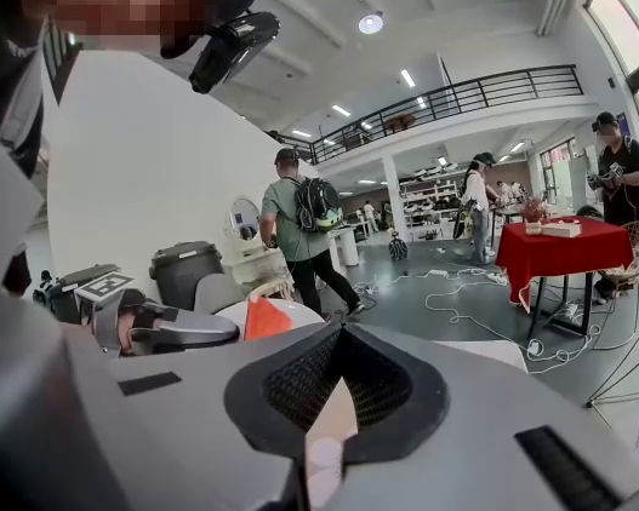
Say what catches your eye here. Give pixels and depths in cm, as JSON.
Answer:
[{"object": "grey floor", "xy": [438, 319], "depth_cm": 136.6}, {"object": "black bin", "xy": [184, 270], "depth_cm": 124.7}, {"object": "railed balcony", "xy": [474, 93], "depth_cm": 214.5}, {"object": "backpack", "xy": [318, 205], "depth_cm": 133.5}]

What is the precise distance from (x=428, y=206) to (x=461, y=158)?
2.438 metres

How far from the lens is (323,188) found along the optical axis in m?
1.350

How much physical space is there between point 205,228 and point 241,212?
1.789 feet

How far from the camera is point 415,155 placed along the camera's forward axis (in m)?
3.994

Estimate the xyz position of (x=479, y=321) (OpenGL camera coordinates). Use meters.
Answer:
(1.255, -0.581, -1.115)

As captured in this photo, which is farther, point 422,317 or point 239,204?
point 239,204

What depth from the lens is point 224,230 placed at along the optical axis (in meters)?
2.190

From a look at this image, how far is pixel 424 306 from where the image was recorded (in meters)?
1.604

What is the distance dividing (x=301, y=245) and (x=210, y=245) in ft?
2.506

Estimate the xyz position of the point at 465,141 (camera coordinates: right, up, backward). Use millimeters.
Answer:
(3333, 2601, -2887)

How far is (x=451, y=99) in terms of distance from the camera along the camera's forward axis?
8.587 ft

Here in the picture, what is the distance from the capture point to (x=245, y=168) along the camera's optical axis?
2395 millimetres

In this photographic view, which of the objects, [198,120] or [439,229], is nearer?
[198,120]

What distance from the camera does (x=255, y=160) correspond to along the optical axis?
251.1 cm

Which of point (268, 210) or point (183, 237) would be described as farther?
point (183, 237)

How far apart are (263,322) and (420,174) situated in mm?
4548

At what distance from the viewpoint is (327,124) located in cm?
670.6
